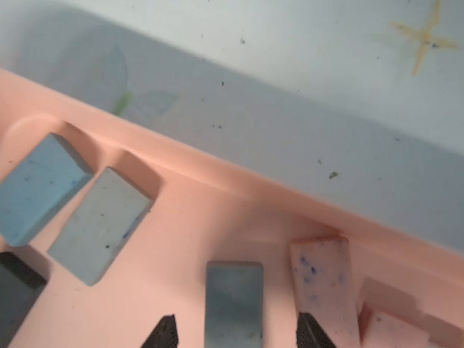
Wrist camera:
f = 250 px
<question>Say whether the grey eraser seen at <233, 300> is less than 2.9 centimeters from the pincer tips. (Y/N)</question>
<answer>Y</answer>
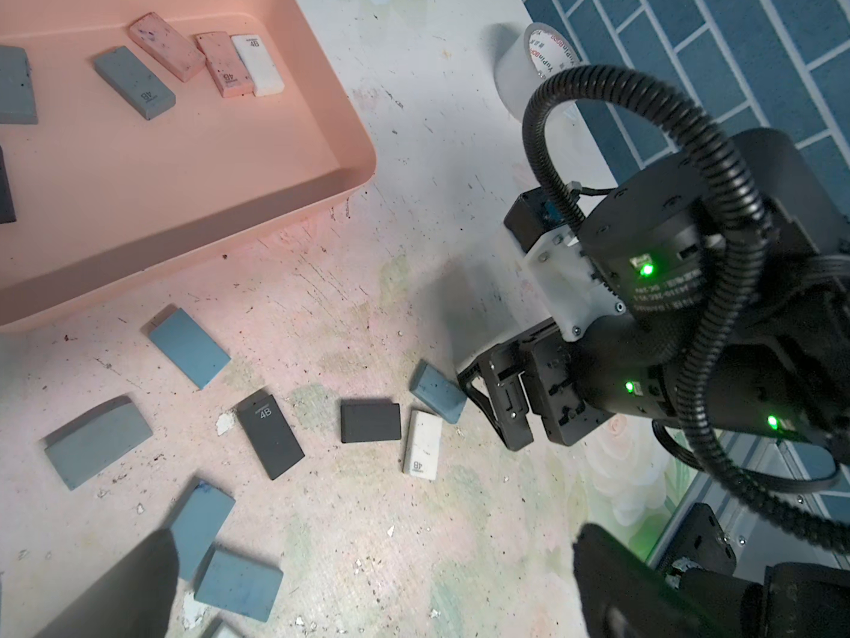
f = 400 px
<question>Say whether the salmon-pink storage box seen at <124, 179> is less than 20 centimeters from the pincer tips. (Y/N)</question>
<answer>N</answer>
